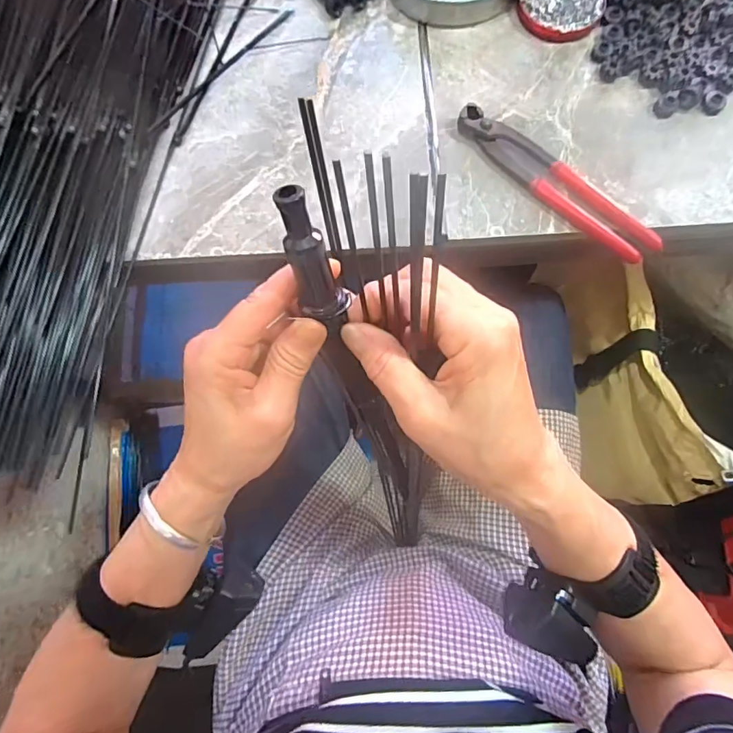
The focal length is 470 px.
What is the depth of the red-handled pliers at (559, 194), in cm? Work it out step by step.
Edges: (464, 105), (654, 251)
Actual size across the line of sight ≈ 21.1 cm
Size in pixels = sqrt((654 - 464)^2 + (251 - 105)^2) = 240 px
Distance from the camera = focal length * actual size / size in pixels = 470 * 21.1 / 240 = 41.3 cm
